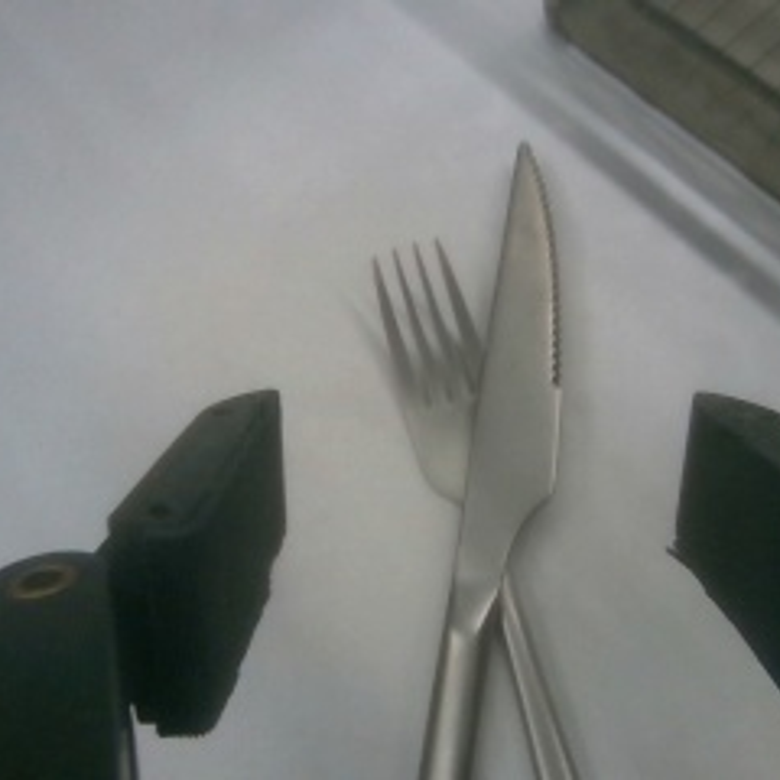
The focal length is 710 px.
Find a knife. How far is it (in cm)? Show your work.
Pixel: (511, 466)
Edges: (471, 461), (554, 474)
Size in the image = √((554 - 471)² + (474 - 461)²) = 84 px
Physical size ≈ 2.0 cm
Depth = focal length · physical size / size in the image = 710 · 2.0 / 84 = 16.9 cm
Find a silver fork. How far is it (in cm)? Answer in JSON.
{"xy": [440, 381], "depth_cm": 18.5}
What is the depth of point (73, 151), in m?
0.232
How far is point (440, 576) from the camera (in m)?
0.169
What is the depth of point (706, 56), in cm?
16.9
